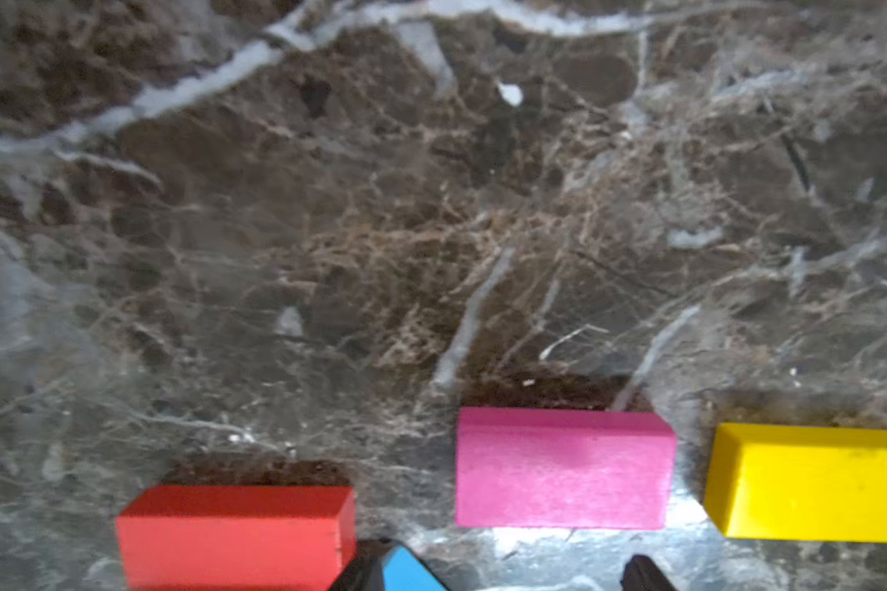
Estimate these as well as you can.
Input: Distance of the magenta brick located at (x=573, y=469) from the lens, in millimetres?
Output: 116 millimetres, roughly.
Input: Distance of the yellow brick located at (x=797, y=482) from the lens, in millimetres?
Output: 121 millimetres, roughly.
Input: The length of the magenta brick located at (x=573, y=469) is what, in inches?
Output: That's around 2.3 inches.
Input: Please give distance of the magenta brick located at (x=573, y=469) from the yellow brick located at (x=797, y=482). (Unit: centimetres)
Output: My estimate is 6.5 centimetres.
